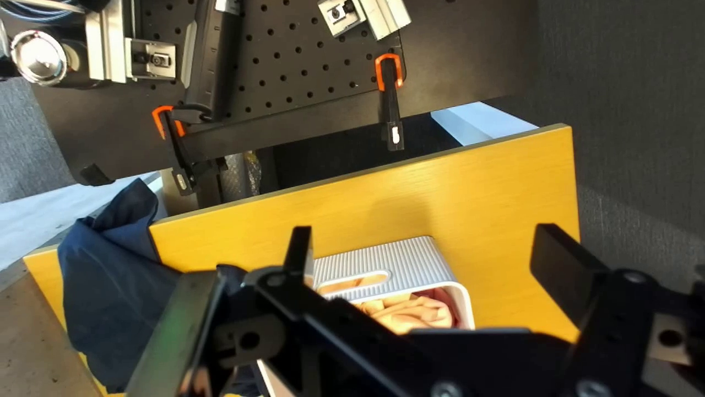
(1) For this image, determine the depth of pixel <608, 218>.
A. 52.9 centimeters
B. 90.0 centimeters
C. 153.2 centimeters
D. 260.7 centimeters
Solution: C
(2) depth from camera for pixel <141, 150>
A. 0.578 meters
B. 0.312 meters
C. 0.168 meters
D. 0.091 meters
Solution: A
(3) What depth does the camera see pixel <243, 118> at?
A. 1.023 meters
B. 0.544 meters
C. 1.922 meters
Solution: B
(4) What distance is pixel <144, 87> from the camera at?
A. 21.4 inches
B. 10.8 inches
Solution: A
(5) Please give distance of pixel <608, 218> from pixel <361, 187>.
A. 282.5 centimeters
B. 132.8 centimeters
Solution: B
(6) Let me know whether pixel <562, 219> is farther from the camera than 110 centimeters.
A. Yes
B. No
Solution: B
